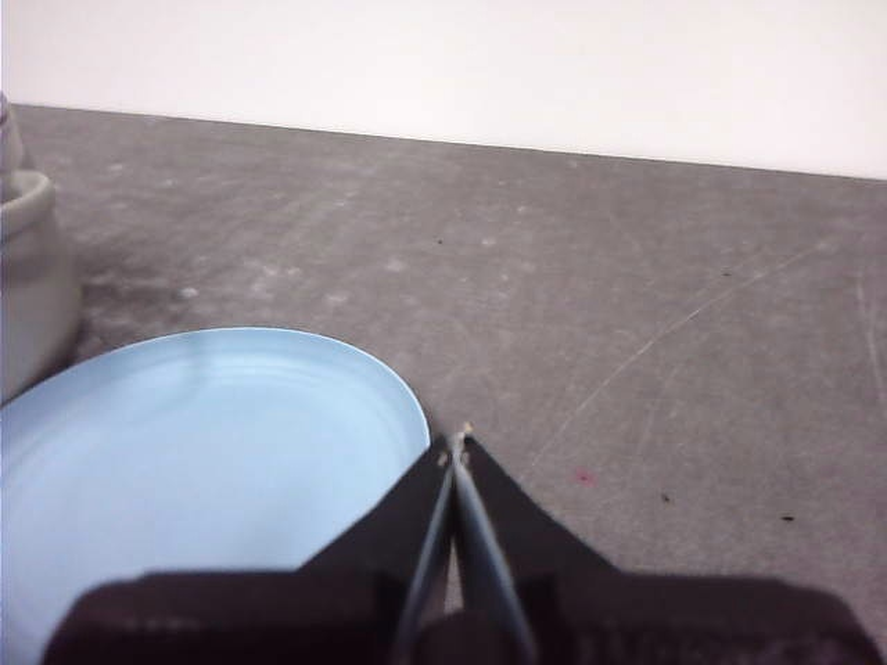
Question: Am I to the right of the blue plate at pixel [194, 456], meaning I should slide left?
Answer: Yes

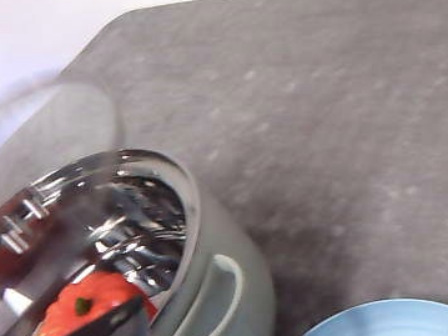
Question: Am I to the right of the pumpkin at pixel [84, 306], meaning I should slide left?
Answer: Yes

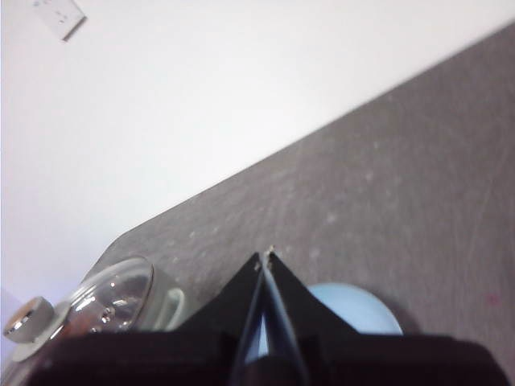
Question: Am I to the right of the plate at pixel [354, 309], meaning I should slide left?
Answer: No

